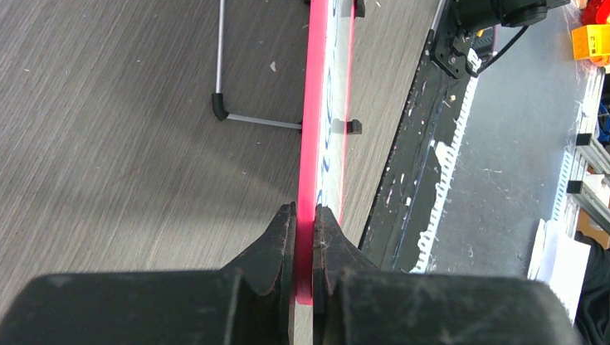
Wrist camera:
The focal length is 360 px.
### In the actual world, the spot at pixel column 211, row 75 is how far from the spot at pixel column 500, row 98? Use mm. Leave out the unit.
508

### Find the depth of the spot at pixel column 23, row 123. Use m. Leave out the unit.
0.264

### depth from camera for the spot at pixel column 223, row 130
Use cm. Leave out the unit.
34.8

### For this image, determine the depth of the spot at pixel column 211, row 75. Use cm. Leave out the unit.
34.1

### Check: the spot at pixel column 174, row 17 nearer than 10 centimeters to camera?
nope

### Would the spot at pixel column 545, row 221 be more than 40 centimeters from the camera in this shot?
yep

